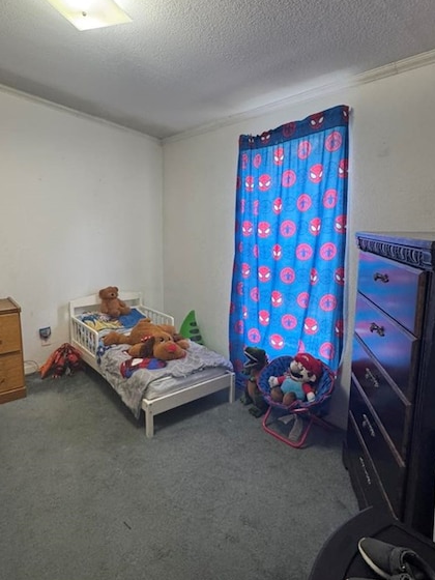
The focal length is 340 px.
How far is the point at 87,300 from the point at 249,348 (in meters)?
1.74

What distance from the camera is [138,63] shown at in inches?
82.9

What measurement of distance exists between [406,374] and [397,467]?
0.37 metres

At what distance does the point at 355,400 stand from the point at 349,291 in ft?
2.52

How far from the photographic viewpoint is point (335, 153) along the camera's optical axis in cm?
233

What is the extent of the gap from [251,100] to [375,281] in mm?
1842

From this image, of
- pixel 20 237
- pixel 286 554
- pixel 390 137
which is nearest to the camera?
pixel 286 554

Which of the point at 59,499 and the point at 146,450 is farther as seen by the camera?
the point at 146,450

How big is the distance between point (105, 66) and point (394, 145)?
196 centimetres

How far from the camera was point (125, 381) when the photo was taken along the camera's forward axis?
2413mm

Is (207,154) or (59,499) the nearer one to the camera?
(59,499)

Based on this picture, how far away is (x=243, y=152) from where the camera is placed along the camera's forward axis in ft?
9.33

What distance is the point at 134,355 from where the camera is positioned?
260cm

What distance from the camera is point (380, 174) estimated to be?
7.24 feet

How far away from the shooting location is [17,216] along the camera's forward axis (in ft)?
9.10

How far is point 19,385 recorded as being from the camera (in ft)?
8.51

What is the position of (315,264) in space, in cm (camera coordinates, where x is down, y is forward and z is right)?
(-20, 252, 69)

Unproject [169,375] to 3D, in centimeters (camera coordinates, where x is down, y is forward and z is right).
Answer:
(60, 243, -36)

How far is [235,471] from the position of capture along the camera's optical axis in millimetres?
2054

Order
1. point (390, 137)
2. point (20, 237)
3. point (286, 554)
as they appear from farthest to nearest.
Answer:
point (20, 237) → point (390, 137) → point (286, 554)

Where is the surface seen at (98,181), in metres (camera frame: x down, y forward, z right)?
(-1.13, 3.29, -1.24)

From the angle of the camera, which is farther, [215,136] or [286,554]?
[215,136]

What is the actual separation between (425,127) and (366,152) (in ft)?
1.08
